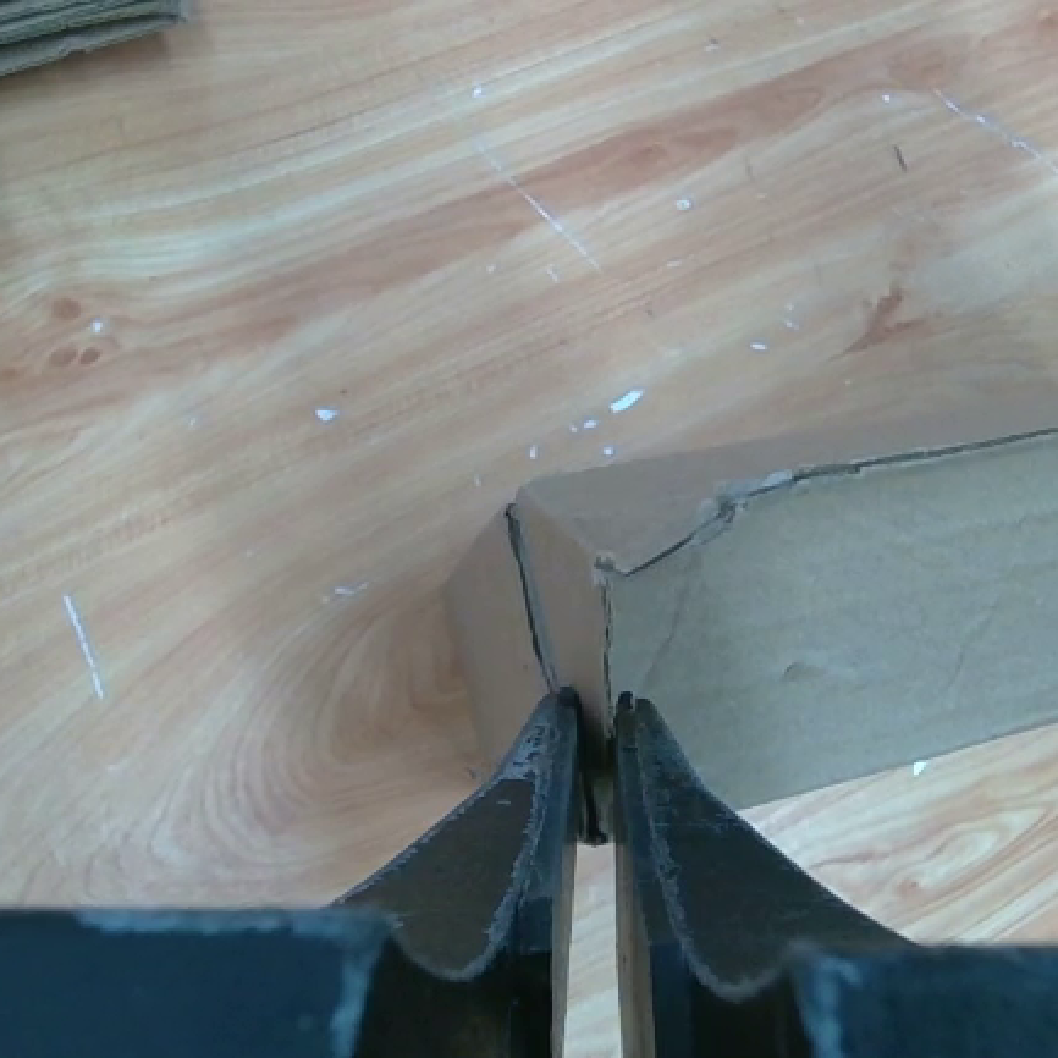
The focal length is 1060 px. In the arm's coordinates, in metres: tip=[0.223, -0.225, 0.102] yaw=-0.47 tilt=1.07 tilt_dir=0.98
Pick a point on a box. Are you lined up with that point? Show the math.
Box: at (873, 597)
Spot straight below the gripper: (506, 740)
Error right in the picture ≈ 0.045 m
Error up in the picture ≈ 0.021 m
Picture right, in the arm's axes = (cos(yaw), sin(yaw)) = (cos(-0.47), sin(-0.47)) = (0.892, -0.453)
Picture up, in the arm's axes = (-sin(yaw), cos(yaw)) = (0.453, 0.892)
Move = error right × picture right + error up × picture up = 0.045 × (0.892, -0.453) + 0.021 × (0.453, 0.892) = (0.050, -0.002) m
Goal = tip + move = (0.223, -0.225) + (0.050, -0.002) = (0.273, -0.227) m
Length of the move = √(0.050² + (-0.002)²) = 0.050 m
Lined up (within 0.02 m)? 0.050 ≥ 0.02, so no
